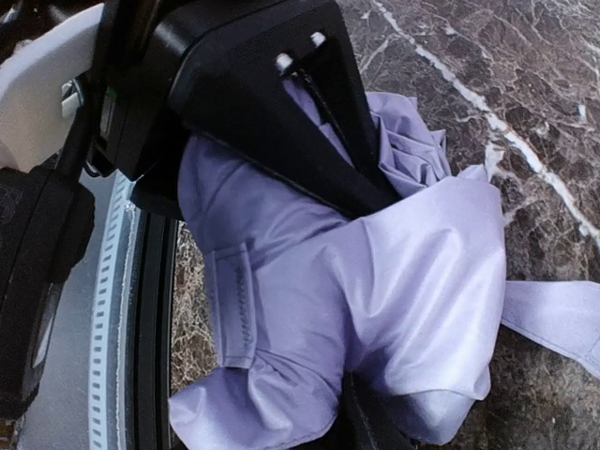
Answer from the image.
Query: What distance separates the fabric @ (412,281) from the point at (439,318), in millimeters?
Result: 13
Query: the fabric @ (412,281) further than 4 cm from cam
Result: Yes.
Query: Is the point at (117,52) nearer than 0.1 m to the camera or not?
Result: Yes.
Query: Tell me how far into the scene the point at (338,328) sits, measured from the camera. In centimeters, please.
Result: 8.0
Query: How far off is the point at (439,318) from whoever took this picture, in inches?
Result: 3.0
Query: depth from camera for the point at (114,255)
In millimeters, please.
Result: 266
